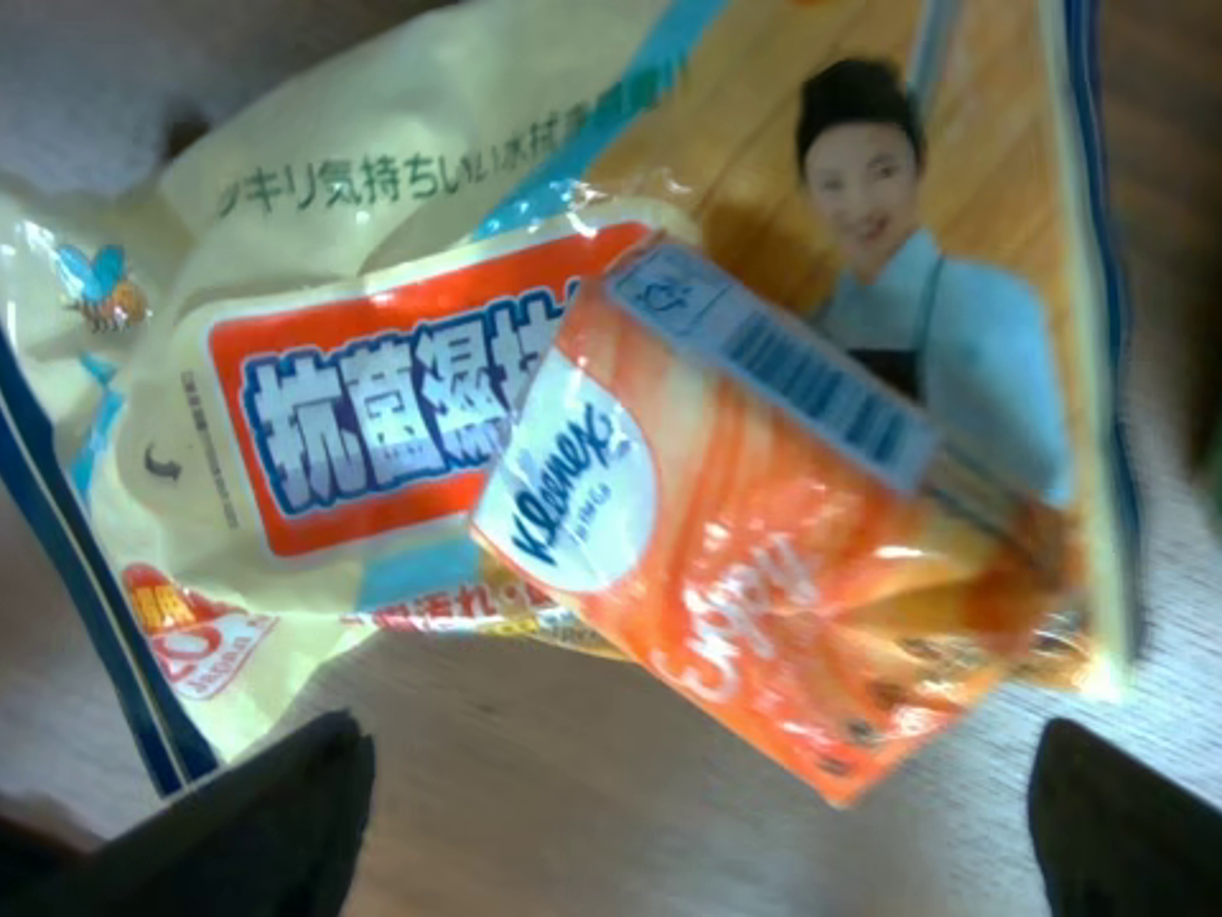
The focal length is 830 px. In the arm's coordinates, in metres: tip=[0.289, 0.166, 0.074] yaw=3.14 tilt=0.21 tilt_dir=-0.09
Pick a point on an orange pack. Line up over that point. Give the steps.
Orange pack: pixel (734, 500)
Spot straight below the gripper: (728, 644)
Error right in the picture: about 0.001 m
Error up in the picture: about 0.023 m
Picture right, in the arm's axes = (cos(yaw), sin(yaw)) = (cos(3.14), sin(3.14)) = (-1.000, 0.002)
Picture up, in the arm's axes = (-sin(yaw), cos(yaw)) = (-0.002, -1.000)
Move = error right * picture right + error up * picture up = 0.001 * (-1.000, 0.002) + 0.023 * (-0.002, -1.000) = (-0.001, -0.023) m
Target = tip + move = (0.289, 0.166) + (-0.001, -0.023) = (0.288, 0.143) m
Length of the move = sqrt((-0.001)^2 + (-0.023)^2) = 0.023 m
Lined up before moving (within 0.02 m)? 0.023 >= 0.02, so no
